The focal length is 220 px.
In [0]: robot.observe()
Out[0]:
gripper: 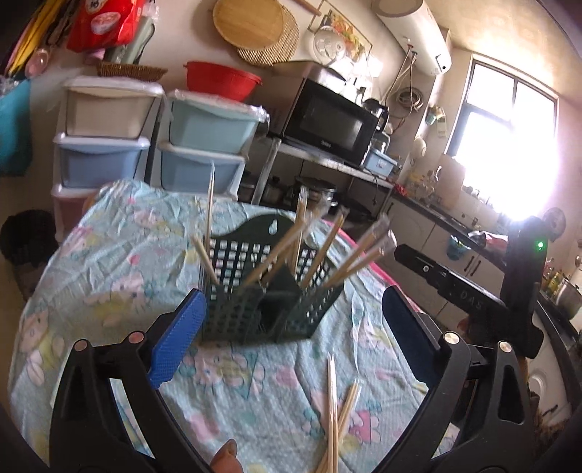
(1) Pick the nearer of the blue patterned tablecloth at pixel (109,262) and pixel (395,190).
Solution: blue patterned tablecloth at pixel (109,262)
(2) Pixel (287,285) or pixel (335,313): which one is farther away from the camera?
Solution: pixel (335,313)
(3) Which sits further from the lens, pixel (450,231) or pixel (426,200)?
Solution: pixel (426,200)
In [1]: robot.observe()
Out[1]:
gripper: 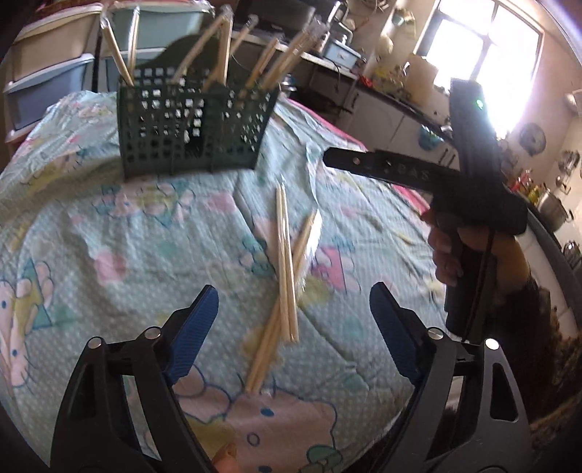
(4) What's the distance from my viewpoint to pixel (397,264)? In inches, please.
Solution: 9.5
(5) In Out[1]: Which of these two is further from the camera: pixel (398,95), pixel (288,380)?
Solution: pixel (398,95)
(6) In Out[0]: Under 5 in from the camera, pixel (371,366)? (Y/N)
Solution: N
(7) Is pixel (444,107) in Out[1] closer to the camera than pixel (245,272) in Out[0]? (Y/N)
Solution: N
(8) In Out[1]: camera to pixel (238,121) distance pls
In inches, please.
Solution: 8.9
